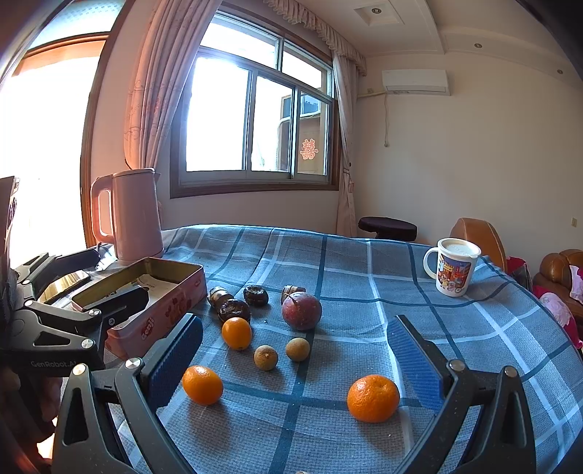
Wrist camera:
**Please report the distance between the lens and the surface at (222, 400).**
Somewhere near 16.7 centimeters.

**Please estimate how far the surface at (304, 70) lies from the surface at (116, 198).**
That's roughly 235.1 centimeters.

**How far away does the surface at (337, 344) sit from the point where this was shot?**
It's 25.5 centimeters away.

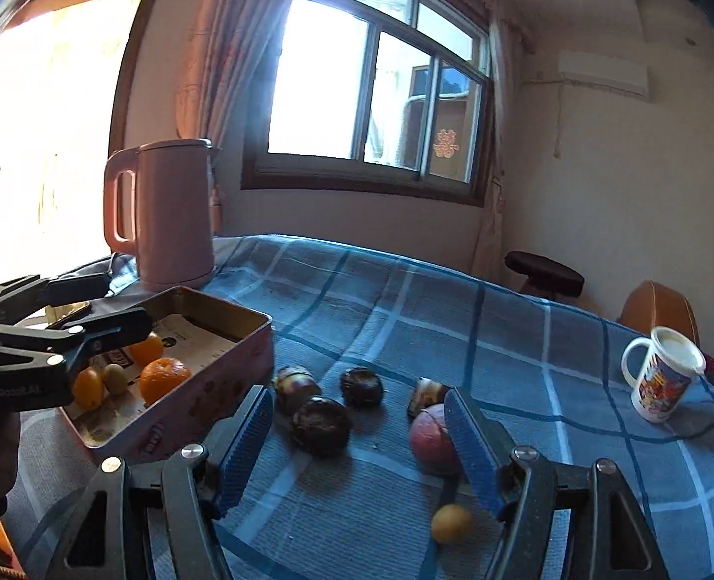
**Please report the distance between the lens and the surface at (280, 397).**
Somewhere near 21.7 centimeters.

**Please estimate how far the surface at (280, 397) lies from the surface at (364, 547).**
That's roughly 12.8 centimeters.

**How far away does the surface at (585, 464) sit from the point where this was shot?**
It's 17.4 centimeters away.

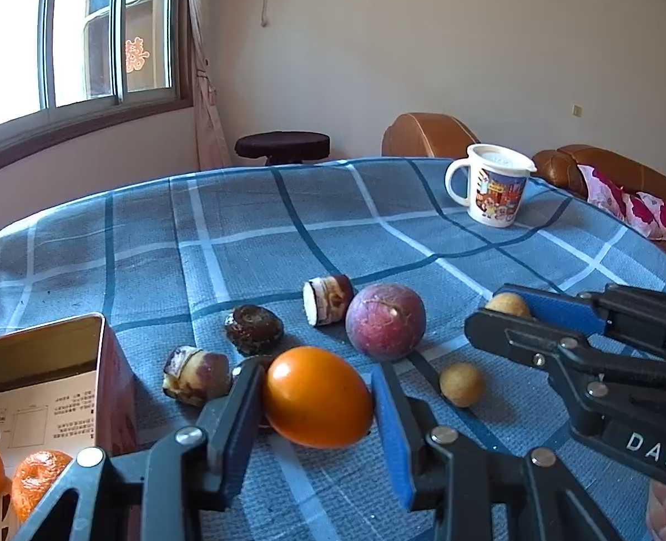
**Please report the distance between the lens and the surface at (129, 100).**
Somewhere near 141.1 centimeters.

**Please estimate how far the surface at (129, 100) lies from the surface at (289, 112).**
That's roughly 118.4 centimeters.

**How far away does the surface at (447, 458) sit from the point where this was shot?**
It's 6.8 centimeters away.

